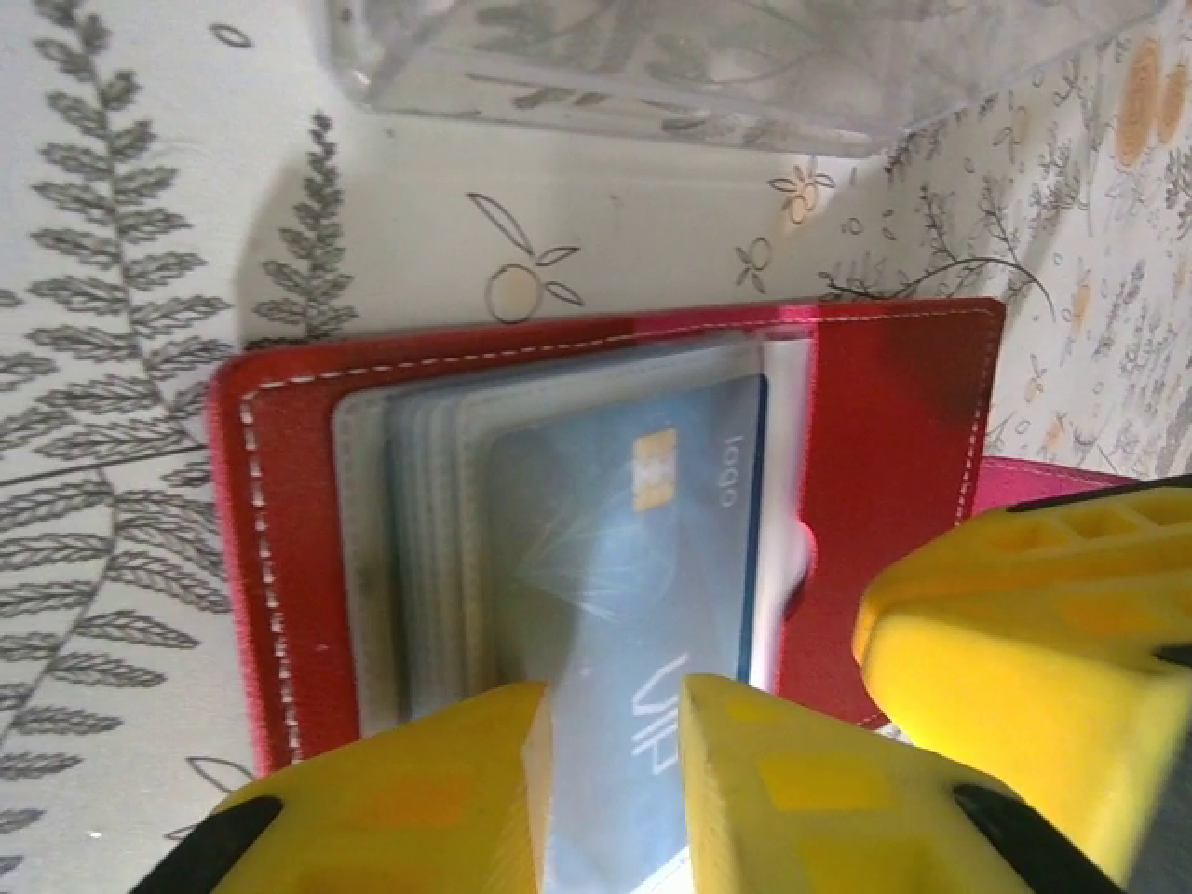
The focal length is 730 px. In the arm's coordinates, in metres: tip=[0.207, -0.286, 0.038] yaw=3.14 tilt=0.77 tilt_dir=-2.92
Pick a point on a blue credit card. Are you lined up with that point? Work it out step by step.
Blue credit card: pixel (615, 559)
Where the gripper would land if it went straight down: (568, 682)
Gap right in the image ≈ 0.009 m
Gap up in the image ≈ 0.016 m
Image right, in the arm's axes = (cos(yaw), sin(yaw)) = (cos(3.14), sin(3.14)) = (-1.000, 0.002)
Image up, in the arm's axes = (-sin(yaw), cos(yaw)) = (-0.002, -1.000)
Move = gap right * image right + gap up * image up = 0.009 * (-1.000, 0.002) + 0.016 * (-0.002, -1.000) = (-0.009, -0.016) m
New position = tip + move = (0.207, -0.286) + (-0.009, -0.016) = (0.198, -0.302) m
Distance to move = sqrt((-0.009)^2 + (-0.016)^2) = 0.018 m
Lined up (within 0.02 m)? 0.018 < 0.02, so yes
